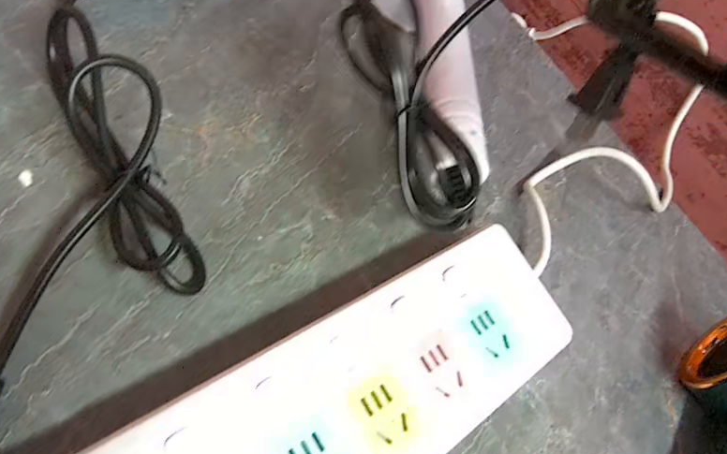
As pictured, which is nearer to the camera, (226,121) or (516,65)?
(226,121)

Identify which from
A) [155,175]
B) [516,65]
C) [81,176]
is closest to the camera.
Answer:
[81,176]

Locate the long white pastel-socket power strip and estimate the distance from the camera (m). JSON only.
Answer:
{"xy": [384, 412], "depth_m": 0.278}

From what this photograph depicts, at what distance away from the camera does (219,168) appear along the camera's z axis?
33.7cm

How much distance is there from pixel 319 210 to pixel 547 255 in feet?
0.531

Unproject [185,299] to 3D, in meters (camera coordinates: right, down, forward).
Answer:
(-0.084, 0.032, 0.292)

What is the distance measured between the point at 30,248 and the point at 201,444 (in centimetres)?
11.2

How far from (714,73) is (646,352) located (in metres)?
0.251

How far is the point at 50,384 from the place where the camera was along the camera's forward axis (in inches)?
9.59

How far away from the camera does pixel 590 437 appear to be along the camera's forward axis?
37.6 cm

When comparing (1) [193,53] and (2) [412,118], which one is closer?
(1) [193,53]

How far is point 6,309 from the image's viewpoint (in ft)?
0.818

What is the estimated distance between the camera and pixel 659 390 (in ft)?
1.411

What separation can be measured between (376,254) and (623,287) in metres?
0.211

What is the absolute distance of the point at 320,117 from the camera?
15.55 inches

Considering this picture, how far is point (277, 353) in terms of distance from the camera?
10.48 inches

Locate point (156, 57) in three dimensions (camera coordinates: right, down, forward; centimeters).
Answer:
(-11.7, -8.8, 35.3)

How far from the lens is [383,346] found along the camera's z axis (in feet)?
0.968
